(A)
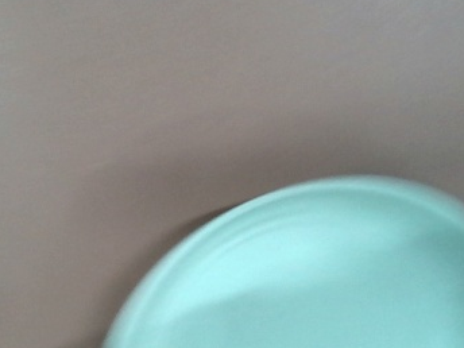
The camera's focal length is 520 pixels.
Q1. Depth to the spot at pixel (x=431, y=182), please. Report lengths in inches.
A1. About 9.8 inches.

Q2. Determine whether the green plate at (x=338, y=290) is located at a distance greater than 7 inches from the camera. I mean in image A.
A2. Yes

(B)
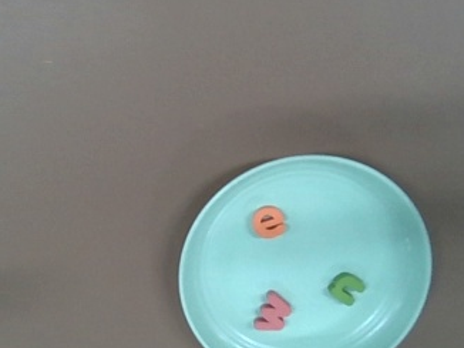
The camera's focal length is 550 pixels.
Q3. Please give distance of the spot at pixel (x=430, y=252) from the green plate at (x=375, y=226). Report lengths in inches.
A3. Looks like 1.8 inches.

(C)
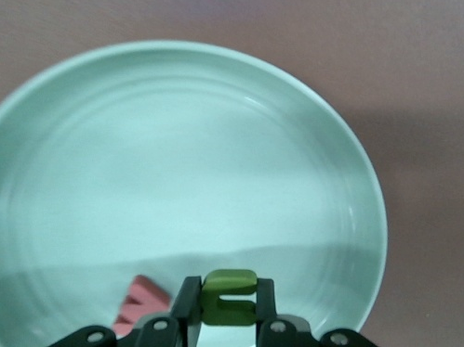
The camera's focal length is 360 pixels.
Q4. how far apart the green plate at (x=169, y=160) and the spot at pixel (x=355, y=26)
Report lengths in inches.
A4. My estimate is 4.2 inches.

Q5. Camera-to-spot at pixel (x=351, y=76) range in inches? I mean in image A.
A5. Estimated at 9.3 inches.

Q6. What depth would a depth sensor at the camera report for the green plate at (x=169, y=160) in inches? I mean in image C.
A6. That's 6.9 inches.

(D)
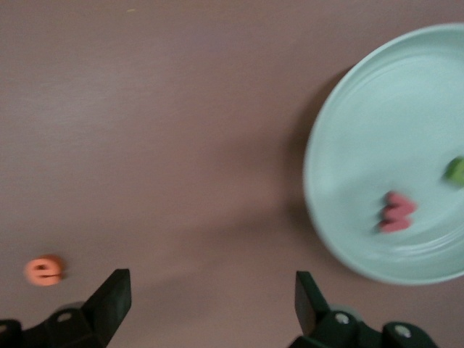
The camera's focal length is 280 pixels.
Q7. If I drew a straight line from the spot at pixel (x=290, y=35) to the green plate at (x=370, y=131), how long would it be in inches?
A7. Around 3.9 inches.

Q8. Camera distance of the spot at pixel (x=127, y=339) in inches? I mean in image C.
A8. Roughly 4.8 inches from the viewpoint.

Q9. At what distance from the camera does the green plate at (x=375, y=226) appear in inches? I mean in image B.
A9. Depth: 17.5 inches.

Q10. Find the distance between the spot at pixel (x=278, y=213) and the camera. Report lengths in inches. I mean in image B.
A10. Around 17.1 inches.

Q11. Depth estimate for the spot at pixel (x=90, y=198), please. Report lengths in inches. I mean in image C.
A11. That's 7.1 inches.

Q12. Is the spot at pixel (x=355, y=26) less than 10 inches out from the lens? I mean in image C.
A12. Yes

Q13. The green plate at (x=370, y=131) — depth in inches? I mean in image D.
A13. About 8.9 inches from the camera.

